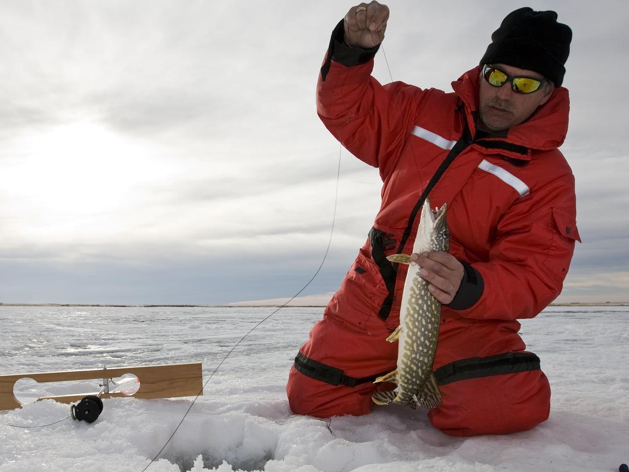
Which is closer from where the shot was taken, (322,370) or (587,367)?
(322,370)

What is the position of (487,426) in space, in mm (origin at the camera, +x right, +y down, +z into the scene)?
(915, 1022, 2840)

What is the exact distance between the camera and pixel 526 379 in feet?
9.64

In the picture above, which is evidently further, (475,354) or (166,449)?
(475,354)

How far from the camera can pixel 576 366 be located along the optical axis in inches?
207

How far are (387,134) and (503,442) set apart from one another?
1.91m

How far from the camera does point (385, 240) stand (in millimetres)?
3220

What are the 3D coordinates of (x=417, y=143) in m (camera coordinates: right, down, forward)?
(0.62, -0.57, 3.24)

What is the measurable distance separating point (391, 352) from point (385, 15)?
6.51 feet

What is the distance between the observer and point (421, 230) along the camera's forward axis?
2.83 metres

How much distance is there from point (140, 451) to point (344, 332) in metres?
1.43

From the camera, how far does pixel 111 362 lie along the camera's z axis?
5200mm

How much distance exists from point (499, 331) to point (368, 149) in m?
1.40

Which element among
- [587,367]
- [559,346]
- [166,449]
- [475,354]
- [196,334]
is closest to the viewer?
[166,449]

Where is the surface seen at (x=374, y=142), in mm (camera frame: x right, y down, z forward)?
(387, -618, 3428)

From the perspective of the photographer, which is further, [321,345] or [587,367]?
[587,367]

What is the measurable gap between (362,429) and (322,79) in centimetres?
208

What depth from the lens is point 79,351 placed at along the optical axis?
631cm

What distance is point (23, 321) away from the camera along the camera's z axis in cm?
1113

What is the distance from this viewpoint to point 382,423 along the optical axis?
3094 millimetres

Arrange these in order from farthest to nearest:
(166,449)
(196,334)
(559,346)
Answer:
(196,334), (559,346), (166,449)

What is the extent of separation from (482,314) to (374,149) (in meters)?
1.28

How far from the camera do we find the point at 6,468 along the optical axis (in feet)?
6.27
